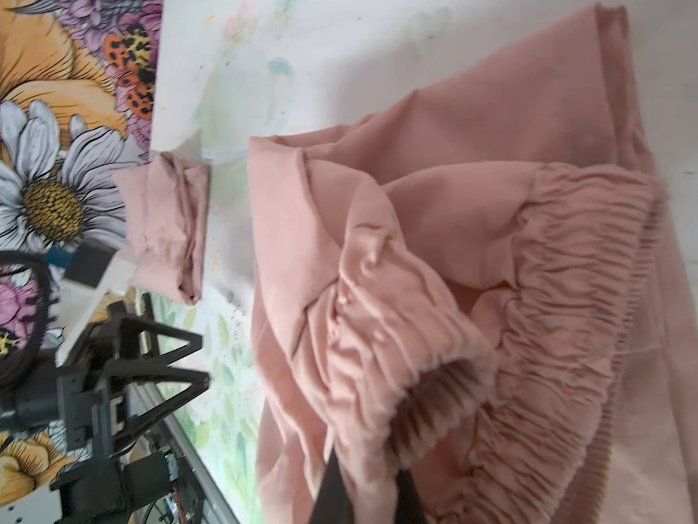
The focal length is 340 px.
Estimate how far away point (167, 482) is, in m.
0.495
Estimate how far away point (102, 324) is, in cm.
33.1
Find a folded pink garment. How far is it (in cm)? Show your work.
Location: (168, 224)
Endpoints: (158, 293), (161, 153)
Span in pixels = sqrt((161 - 158)^2 + (293 - 153)^2) = 140 px
True span: about 19.6 cm
Distance = focal length * true span / span in pixels = 340 * 19.6 / 140 = 47.6 cm
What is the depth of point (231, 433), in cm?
44.4
